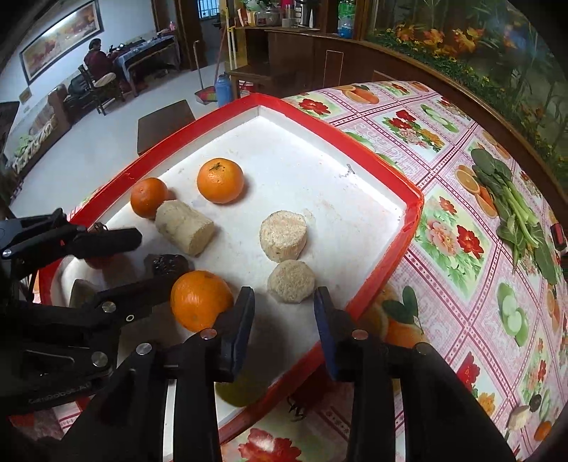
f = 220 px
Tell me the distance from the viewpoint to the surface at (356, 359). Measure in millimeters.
Estimated at 68mm.

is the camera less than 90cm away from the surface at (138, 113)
No.

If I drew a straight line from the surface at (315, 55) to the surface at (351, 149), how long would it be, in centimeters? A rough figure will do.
Roughly 125cm in a straight line.

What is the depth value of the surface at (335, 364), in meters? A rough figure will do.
Depth: 0.07m.

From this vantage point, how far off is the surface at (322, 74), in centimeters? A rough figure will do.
The depth is 104cm.

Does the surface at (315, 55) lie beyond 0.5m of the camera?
Yes.

